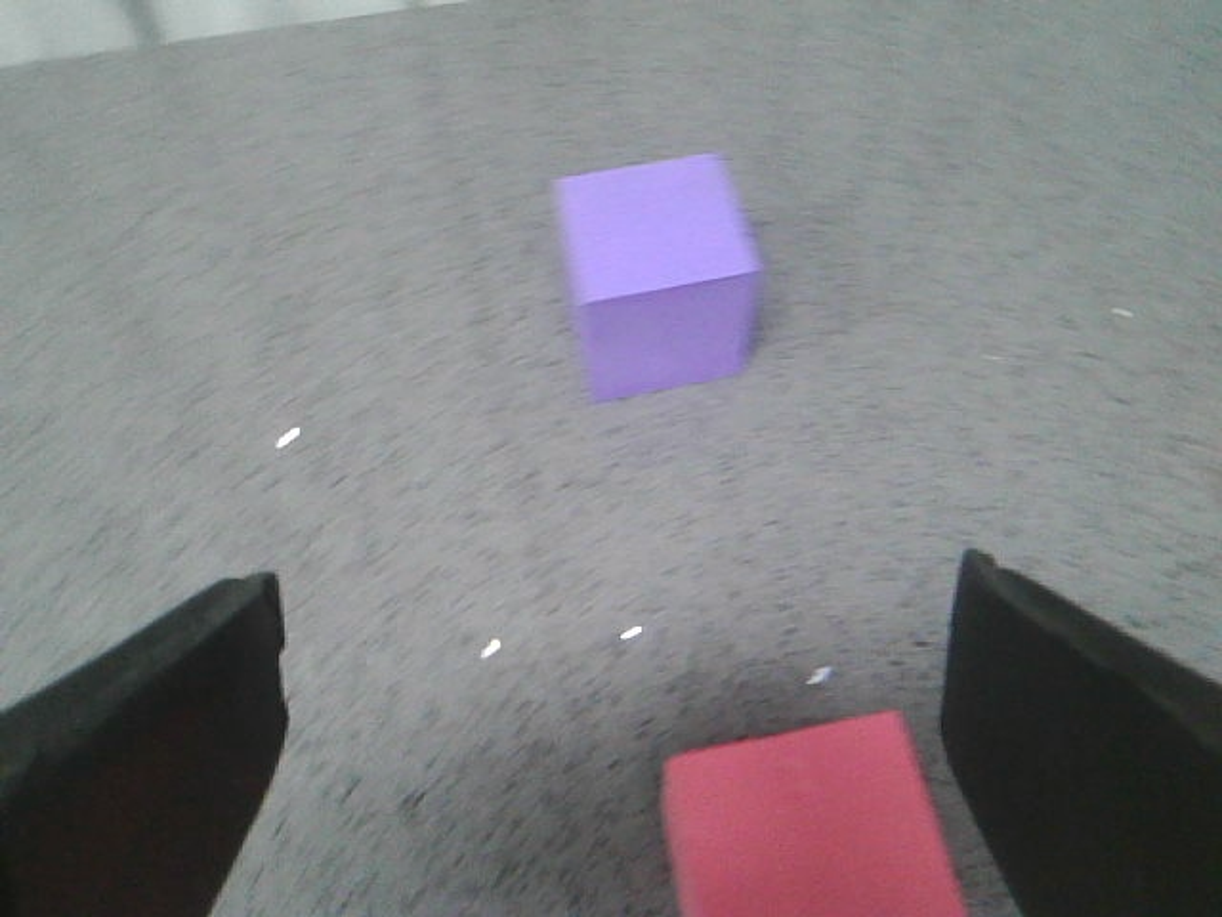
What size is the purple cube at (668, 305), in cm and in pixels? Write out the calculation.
Actual size ≈ 8.0 cm
Opposite edges: (645, 166), (681, 382)
Size in pixels = √((681 − 645)² + (382 − 166)²) = 219 px
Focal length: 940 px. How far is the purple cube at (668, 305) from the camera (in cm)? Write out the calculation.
Distance = focal length × actual size / size in pixels = 940 × 8.0 / 219 = 34.3 cm
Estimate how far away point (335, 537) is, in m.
0.33
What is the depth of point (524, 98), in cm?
45.8
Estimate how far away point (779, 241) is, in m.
0.40
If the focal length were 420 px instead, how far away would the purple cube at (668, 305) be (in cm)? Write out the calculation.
Distance = focal length × actual size / size in pixels = 420 × 8.0 / 219 = 15.3 cm
